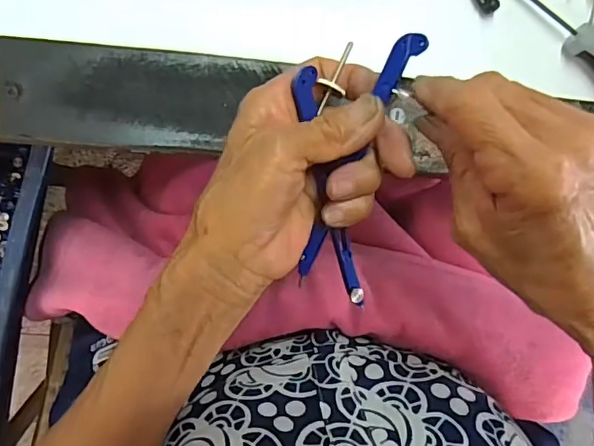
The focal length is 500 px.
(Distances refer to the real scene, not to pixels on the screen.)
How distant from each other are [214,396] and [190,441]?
0.03 meters

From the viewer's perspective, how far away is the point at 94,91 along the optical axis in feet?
0.84

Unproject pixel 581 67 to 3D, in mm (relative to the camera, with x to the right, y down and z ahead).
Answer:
(183, -101, 323)

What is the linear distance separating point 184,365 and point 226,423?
5.7 centimetres

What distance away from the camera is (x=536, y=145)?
17.2cm

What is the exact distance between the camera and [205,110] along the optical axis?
0.27 metres

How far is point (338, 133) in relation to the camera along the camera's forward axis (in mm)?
215

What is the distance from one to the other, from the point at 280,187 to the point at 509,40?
0.694ft

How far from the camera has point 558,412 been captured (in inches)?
14.66

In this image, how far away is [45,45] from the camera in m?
0.25

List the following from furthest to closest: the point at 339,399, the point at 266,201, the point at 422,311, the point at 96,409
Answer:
the point at 422,311 → the point at 339,399 → the point at 96,409 → the point at 266,201

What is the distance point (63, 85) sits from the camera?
254mm

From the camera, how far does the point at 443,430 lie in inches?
10.40

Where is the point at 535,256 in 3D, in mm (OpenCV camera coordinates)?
(88, 12, 188)

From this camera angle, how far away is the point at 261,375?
0.31 meters

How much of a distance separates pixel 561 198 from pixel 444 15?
18.3 centimetres

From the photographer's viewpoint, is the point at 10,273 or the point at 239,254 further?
the point at 10,273

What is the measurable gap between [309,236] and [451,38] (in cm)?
17.1

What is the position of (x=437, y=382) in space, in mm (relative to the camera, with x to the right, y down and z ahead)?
(82, 93, 299)

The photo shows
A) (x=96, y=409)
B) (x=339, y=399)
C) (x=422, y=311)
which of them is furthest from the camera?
(x=422, y=311)

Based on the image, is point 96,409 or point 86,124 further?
point 86,124

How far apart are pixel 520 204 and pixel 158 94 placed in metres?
0.19

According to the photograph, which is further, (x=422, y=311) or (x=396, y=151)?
(x=422, y=311)
